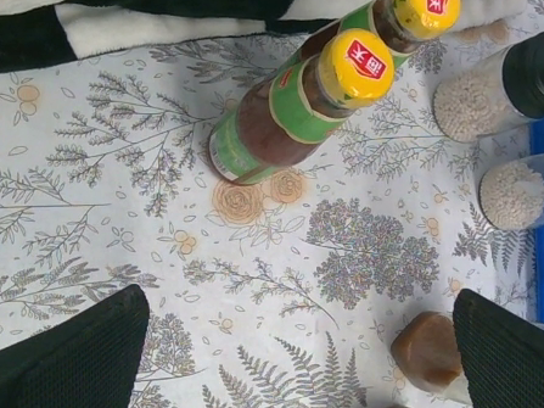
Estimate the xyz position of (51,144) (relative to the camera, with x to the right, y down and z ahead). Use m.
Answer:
(-0.145, -0.039, 0.359)

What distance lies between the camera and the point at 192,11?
36.5cm

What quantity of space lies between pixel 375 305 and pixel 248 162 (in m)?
0.179

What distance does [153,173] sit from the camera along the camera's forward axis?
0.379 meters

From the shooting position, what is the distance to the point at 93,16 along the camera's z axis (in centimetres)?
36.4

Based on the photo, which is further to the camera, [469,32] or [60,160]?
[469,32]

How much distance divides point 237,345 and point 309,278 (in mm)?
76

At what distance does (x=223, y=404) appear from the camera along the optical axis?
37.4cm

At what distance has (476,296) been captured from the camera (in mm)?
130

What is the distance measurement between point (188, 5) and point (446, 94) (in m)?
0.231

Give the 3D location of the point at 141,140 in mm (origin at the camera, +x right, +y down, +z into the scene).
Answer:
(-91, -44, 379)

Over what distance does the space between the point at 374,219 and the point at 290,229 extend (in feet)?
0.252

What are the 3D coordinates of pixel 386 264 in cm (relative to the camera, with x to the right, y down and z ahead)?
(9.7, 5.2, 43.5)

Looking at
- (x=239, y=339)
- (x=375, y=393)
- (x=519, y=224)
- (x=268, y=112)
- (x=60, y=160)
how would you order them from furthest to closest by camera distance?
(x=519, y=224)
(x=375, y=393)
(x=239, y=339)
(x=60, y=160)
(x=268, y=112)

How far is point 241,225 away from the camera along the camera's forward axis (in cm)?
39.6

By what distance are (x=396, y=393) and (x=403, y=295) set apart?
0.270ft

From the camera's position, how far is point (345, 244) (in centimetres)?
42.4

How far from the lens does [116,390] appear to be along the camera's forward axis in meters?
0.124

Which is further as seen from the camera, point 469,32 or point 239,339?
point 469,32

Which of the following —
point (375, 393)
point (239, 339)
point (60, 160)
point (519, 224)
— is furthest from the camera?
point (519, 224)

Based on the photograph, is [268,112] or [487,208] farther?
[487,208]

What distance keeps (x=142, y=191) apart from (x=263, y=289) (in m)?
0.113

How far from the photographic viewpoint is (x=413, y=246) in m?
0.446
